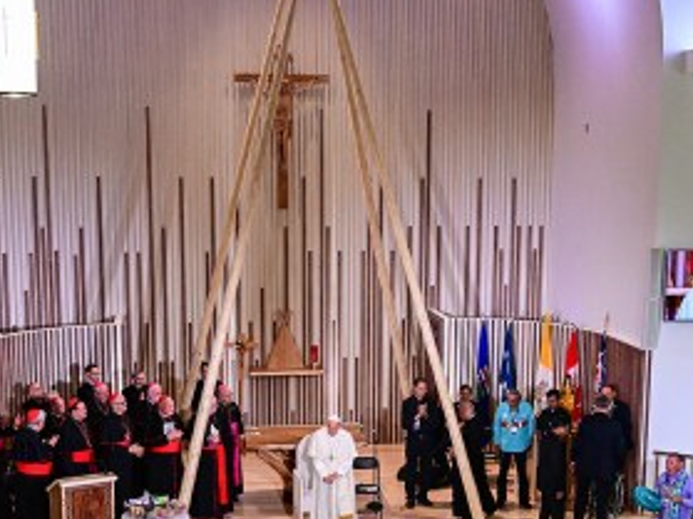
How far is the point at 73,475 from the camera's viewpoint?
11.6m

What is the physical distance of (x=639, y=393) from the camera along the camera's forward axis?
12.6 m

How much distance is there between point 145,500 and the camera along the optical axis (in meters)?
10.6

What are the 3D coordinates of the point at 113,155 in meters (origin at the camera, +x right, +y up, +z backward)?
(-2.62, 1.16, -14.92)

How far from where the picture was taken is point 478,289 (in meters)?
15.9

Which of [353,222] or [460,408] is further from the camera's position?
[353,222]

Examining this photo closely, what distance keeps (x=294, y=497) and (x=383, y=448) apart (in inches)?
139

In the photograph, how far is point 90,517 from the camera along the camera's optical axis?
1095cm

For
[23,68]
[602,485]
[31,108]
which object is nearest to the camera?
[23,68]

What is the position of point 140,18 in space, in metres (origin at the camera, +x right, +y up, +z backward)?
(-2.30, 2.68, -14.96)

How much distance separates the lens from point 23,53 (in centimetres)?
835

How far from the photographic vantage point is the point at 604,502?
11.7 meters

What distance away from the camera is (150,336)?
15.2 metres

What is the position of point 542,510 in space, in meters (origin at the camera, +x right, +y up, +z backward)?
(1.78, -2.27, -11.66)

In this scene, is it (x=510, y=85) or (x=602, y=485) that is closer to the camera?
(x=602, y=485)

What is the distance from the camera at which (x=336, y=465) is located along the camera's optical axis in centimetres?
1171

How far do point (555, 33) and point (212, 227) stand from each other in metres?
4.63

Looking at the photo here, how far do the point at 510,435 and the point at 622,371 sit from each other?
1403mm

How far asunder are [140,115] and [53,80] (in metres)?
1.02

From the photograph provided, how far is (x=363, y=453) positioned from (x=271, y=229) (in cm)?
305

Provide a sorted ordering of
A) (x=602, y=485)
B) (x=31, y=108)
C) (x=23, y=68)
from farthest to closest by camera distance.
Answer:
(x=31, y=108) > (x=602, y=485) > (x=23, y=68)

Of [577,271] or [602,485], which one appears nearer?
[602,485]

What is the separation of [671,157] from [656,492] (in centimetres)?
314
